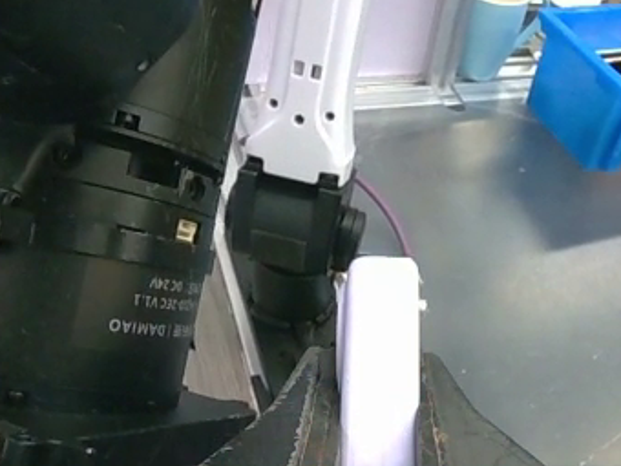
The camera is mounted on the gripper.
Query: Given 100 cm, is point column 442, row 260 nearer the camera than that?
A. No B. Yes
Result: B
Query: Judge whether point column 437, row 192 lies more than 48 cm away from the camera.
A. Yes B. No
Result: A
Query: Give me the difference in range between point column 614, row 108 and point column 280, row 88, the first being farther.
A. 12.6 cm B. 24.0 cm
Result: B
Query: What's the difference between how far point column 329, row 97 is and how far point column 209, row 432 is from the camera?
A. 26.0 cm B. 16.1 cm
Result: A
